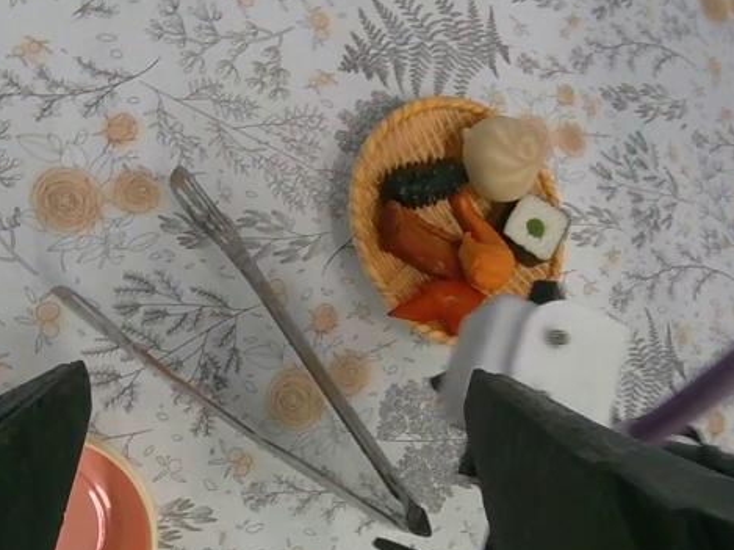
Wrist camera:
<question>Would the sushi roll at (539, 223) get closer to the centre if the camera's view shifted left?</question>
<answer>no</answer>
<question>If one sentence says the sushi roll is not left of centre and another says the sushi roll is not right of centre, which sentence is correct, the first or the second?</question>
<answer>the first</answer>
